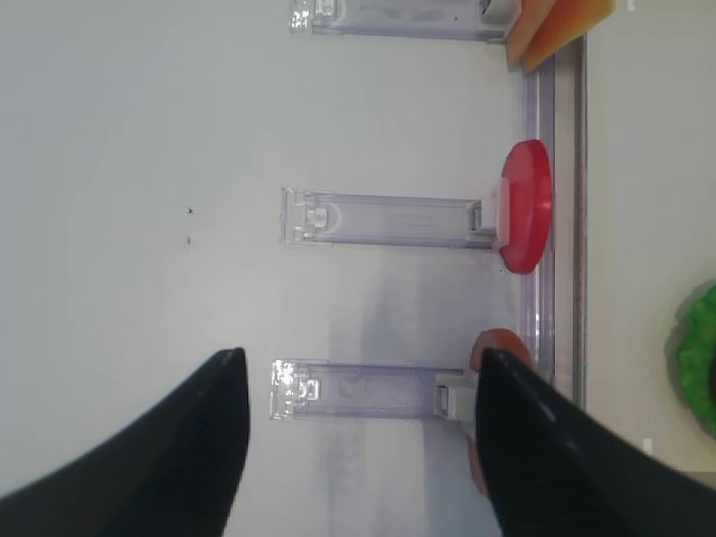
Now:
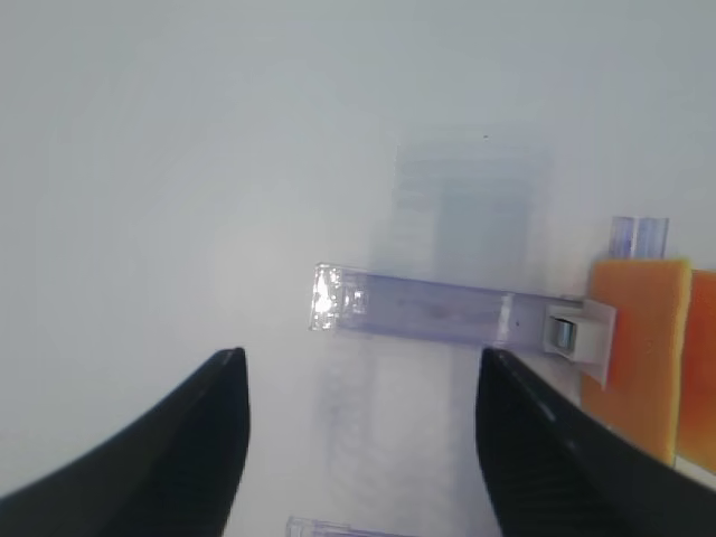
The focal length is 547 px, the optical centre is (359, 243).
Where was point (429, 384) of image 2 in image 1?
[393, 70]
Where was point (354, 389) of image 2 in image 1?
[332, 79]
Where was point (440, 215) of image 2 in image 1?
out of view
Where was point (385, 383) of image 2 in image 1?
[357, 72]
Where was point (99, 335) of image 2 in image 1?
[118, 48]
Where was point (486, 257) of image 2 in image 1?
out of view
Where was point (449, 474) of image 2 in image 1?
[415, 140]
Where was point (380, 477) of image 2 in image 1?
[360, 146]
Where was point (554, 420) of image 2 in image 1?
on the gripper
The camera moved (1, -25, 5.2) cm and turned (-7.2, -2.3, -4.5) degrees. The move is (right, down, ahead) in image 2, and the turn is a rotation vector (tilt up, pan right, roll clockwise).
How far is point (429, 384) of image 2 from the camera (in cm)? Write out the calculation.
Match in image 1: (393, 70)
Lens distortion: small
Corrected for the turn = (393, 70) rotated by (7.2, 2.3, 4.5) degrees = (434, -6)
Parallax in y = -6 − 384 = -390 px
Pixels from centre = -6 − 243 = -249 px
Depth = (focal length × move down − pixels from centre × move ahead) / parallax = (547 × (-25) − (-249) × 5.2) / (-390) = (-13675 − (-1294.8)) / (-390) = -12380.2 / (-390) = 31.7 cm
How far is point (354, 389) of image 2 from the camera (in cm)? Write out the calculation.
Match in image 1: (332, 79)
Lens distortion: small
Corrected for the turn = (332, 79) rotated by (7.2, 2.3, 4.5) degrees = (370, 0)
Parallax in y = 0 − 389 = -389 px
Pixels from centre = 0 − 243 = -243 px
Depth = (focal length × move down − pixels from centre × move ahead) / parallax = (547 × (-25) − (-243) × 5.2) / (-389) = (-13675 − (-1263.6)) / (-389) = -12411.4 / (-389) = 31.9 cm
